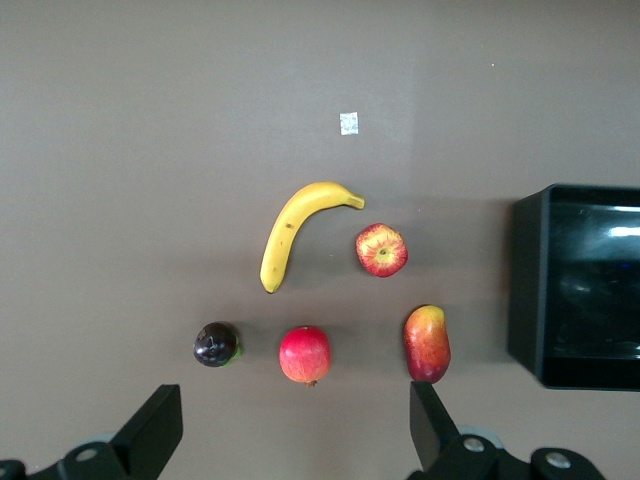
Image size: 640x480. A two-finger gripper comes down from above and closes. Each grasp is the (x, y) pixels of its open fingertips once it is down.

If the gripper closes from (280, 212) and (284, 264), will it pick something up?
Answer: No

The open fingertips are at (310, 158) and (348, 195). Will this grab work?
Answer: No

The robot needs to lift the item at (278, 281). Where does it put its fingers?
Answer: [[276, 205], [305, 234]]

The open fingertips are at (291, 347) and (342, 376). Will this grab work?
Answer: No

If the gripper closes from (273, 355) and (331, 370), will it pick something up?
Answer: Yes

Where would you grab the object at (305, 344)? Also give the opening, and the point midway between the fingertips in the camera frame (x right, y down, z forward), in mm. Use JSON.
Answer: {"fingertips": [[274, 352], [336, 354]], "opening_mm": 90, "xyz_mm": [-26, 159, 566]}

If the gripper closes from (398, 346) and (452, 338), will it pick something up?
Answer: Yes

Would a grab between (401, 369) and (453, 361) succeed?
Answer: Yes

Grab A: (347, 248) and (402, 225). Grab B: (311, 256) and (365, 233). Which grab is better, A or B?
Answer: A

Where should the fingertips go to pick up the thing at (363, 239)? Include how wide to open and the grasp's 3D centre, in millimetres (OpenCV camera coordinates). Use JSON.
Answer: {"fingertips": [[356, 268], [402, 227]], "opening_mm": 85, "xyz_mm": [79, 5, 547]}

